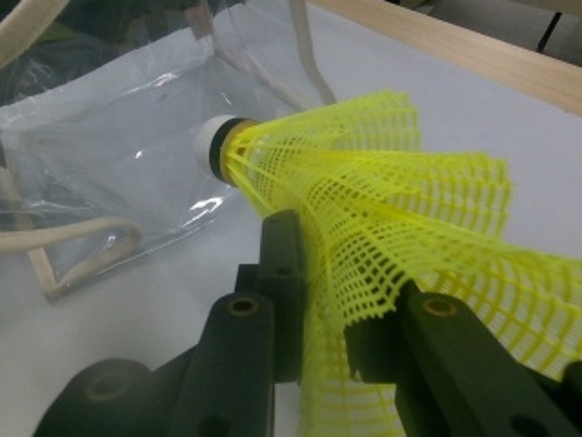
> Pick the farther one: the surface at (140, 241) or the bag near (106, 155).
bag near (106, 155)
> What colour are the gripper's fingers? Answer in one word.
Black
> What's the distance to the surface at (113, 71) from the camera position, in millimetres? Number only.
431
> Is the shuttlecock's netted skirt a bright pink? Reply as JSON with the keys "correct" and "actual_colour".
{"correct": false, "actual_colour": "yellow"}
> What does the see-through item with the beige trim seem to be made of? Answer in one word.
Plastic
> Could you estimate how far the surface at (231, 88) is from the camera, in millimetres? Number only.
384
